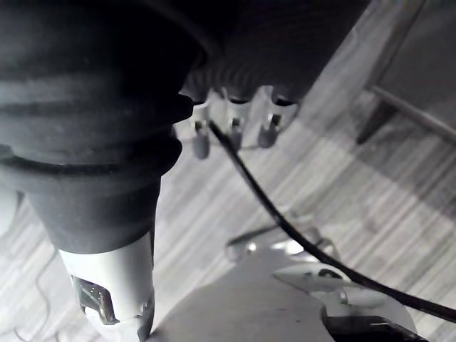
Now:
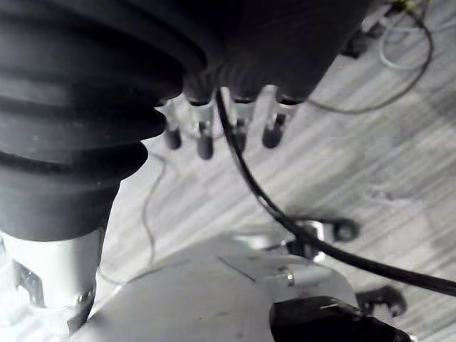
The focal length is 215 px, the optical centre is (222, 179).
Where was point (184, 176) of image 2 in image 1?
hidden
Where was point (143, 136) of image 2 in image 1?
on the gripper
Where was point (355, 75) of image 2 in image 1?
[256, 105]
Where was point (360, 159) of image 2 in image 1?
[273, 178]
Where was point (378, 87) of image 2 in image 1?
hidden
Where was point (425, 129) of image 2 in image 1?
[320, 142]
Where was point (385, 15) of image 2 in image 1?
hidden
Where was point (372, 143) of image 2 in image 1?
[280, 162]
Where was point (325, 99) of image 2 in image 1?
hidden
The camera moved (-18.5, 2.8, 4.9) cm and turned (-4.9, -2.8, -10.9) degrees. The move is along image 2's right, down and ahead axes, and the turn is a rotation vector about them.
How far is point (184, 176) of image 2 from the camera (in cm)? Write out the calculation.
Match in image 1: hidden, so can't triangulate
Estimated depth ≈ 65.6 cm
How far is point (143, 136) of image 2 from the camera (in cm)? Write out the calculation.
Match in image 1: it moves with the camera, so can't triangulate
Estimated depth ≈ 6.1 cm
